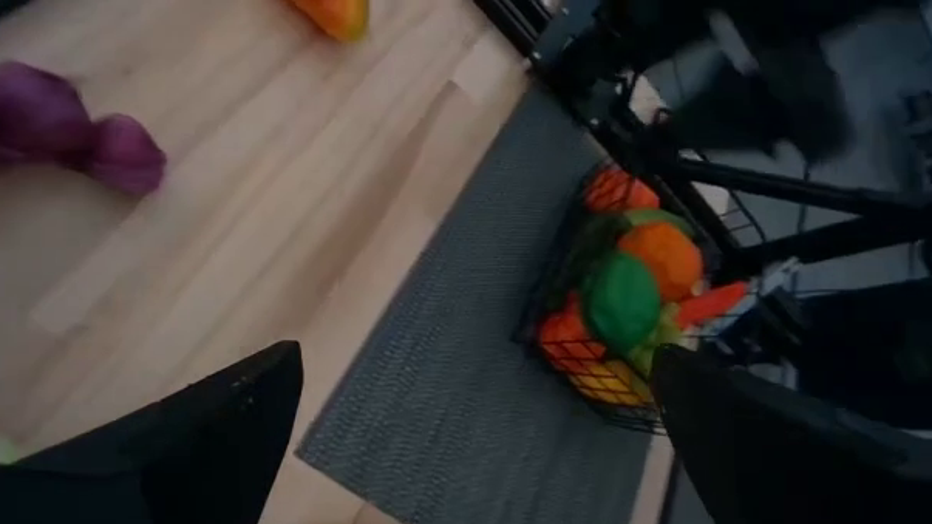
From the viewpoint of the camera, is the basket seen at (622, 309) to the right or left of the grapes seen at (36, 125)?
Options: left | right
right
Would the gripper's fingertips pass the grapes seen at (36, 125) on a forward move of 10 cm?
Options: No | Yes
No
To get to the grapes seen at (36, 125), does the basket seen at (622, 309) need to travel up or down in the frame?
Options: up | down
up
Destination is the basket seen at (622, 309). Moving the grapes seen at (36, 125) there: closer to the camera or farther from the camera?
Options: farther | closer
farther
